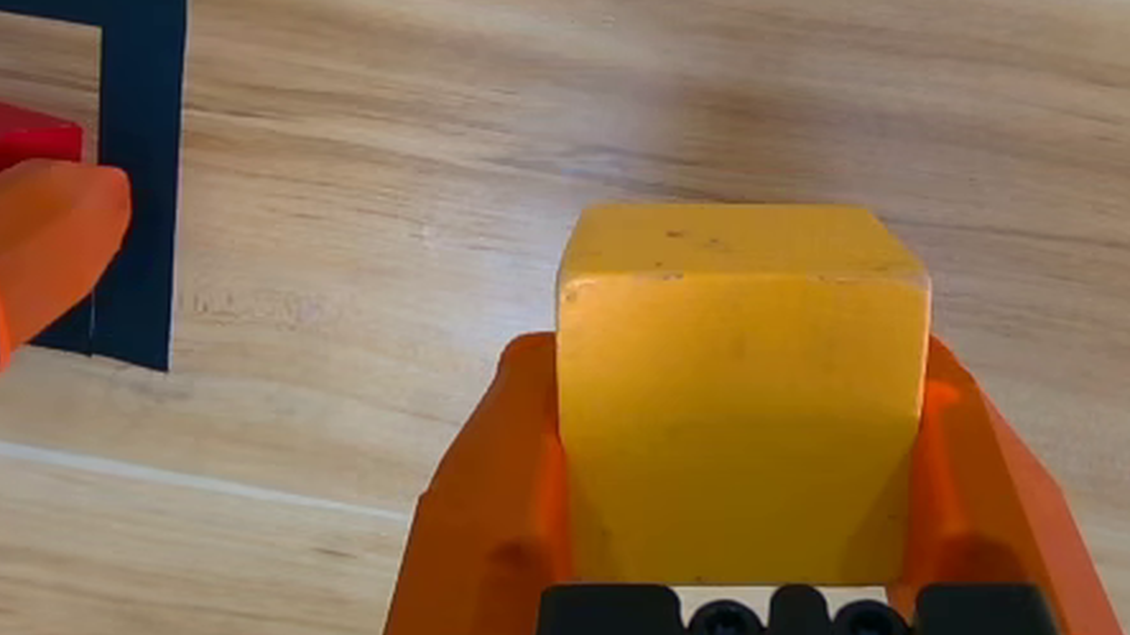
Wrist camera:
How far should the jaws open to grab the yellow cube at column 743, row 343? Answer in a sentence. In reality, the yellow cube at column 743, row 343 is 4.2 cm wide.
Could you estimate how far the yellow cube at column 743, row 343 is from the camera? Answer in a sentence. The distance from the camera to the yellow cube at column 743, row 343 is 11.2 cm.
